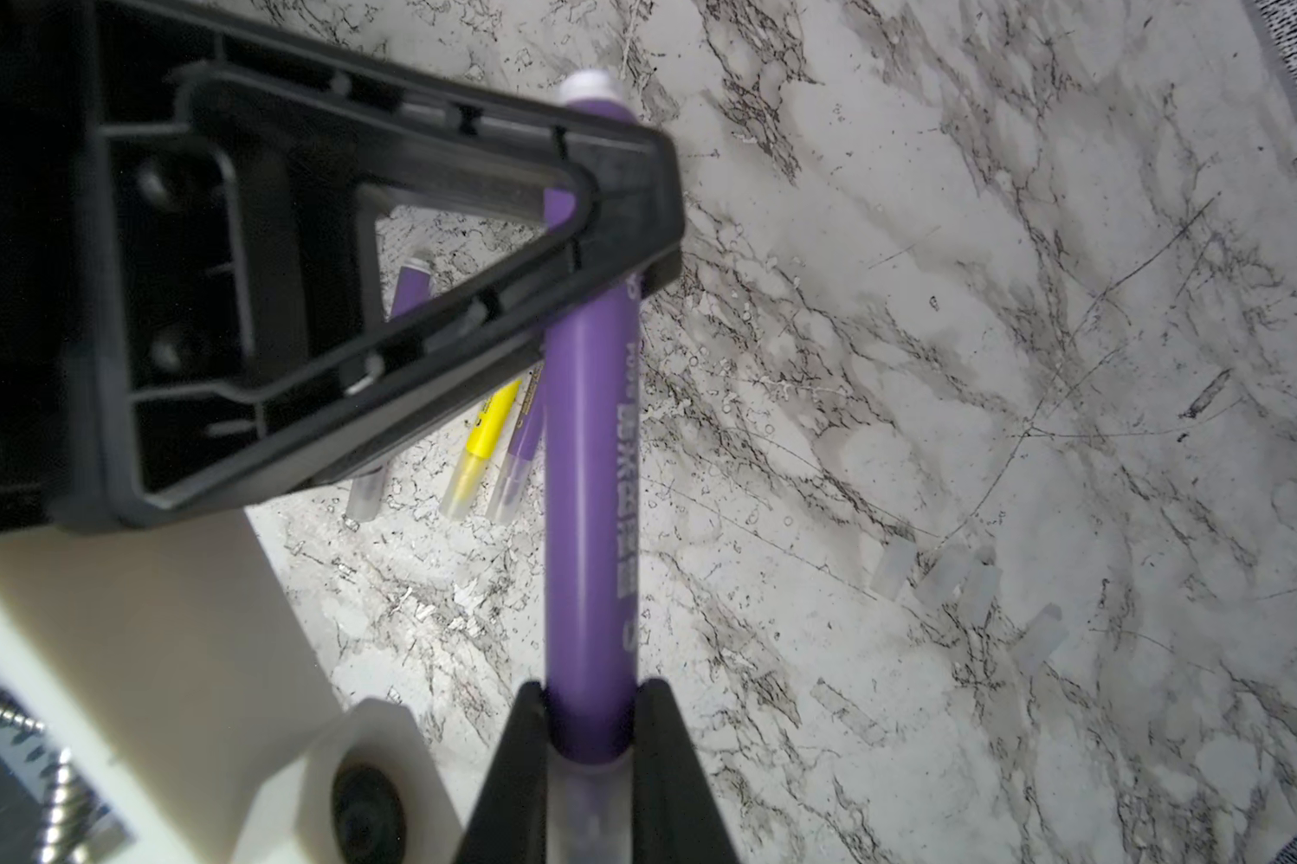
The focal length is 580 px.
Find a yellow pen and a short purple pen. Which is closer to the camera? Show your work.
Yellow pen: at (463, 479), depth ≈ 31.4 cm
Short purple pen: at (590, 374), depth ≈ 8.7 cm
Compare the depths: 8.7 < 31.4
Closer to the camera: short purple pen
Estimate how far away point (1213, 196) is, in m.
0.381
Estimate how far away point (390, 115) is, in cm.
8.2
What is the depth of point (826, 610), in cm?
35.7
